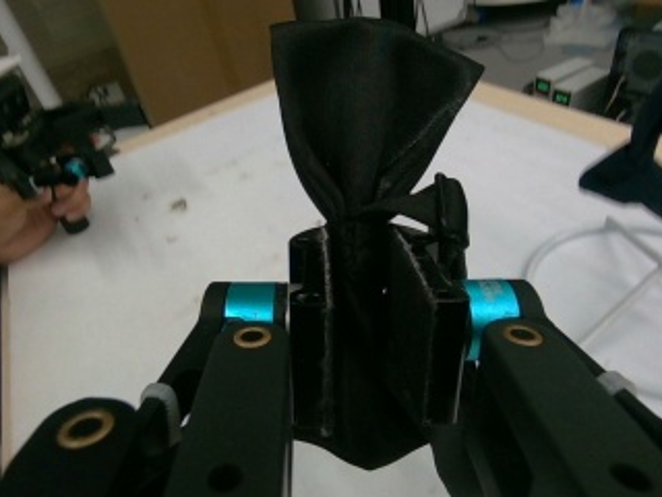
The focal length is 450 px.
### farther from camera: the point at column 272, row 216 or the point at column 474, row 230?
the point at column 272, row 216

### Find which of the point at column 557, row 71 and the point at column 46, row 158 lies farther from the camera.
the point at column 557, row 71

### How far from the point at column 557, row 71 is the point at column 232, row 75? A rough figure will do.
130 cm

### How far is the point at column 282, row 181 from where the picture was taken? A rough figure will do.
45 cm

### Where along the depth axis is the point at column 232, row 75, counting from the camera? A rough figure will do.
195 cm

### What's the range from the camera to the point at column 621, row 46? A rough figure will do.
140 cm

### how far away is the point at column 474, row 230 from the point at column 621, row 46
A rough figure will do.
144 cm

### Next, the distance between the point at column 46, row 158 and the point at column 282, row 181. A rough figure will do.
21 cm

